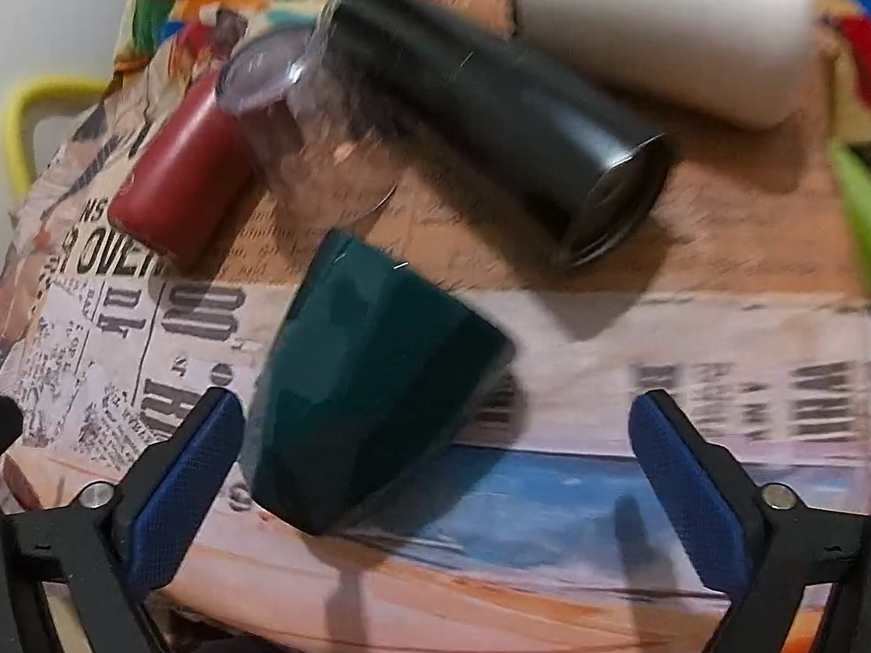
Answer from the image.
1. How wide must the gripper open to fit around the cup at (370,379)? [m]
Approx. 0.058 m.
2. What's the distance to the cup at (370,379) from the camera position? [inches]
Approx. 4.8 in.
